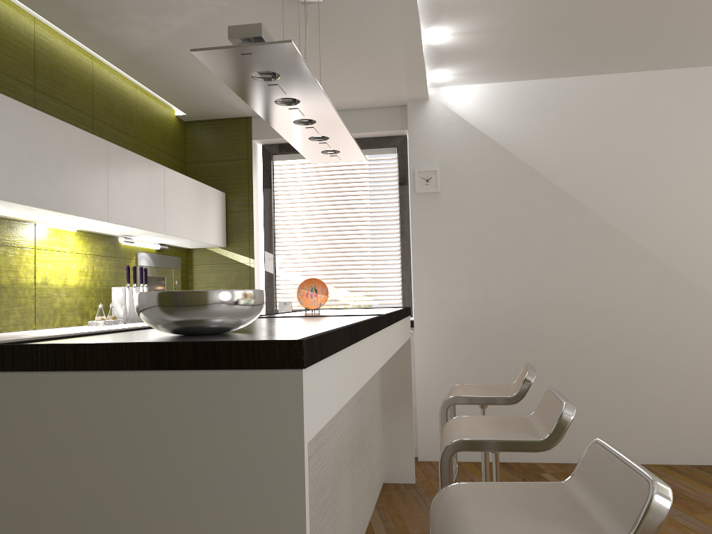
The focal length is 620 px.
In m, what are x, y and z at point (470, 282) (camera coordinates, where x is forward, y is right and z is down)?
(4.50, 0.83, 0.11)

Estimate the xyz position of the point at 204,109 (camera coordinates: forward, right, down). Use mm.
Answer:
(4698, -1152, -1200)

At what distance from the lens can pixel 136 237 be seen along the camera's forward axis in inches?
157

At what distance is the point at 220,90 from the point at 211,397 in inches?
138

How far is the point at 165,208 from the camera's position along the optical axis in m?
3.87

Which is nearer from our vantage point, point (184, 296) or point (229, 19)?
point (184, 296)

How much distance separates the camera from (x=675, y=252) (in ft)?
14.1

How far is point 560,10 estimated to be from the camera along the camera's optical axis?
3387mm

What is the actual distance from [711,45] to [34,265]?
423 centimetres

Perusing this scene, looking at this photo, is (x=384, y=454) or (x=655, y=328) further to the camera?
(x=655, y=328)

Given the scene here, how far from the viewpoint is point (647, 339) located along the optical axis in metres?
4.29

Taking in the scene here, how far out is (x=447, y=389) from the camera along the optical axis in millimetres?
4489

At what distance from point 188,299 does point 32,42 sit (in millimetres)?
2547

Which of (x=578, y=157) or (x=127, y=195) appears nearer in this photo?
(x=127, y=195)

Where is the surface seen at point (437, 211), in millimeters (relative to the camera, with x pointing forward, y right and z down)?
(4555, 603, -413)

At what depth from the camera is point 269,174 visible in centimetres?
505

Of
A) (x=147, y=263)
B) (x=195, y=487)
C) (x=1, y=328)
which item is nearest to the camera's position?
(x=195, y=487)

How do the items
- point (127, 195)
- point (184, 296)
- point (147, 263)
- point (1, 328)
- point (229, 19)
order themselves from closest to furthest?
point (184, 296)
point (1, 328)
point (229, 19)
point (127, 195)
point (147, 263)

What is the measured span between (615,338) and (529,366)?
170cm

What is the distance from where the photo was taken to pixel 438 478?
407cm

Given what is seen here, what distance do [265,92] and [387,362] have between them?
2.21 metres

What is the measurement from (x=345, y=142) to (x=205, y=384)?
2116mm

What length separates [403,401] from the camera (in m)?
4.00
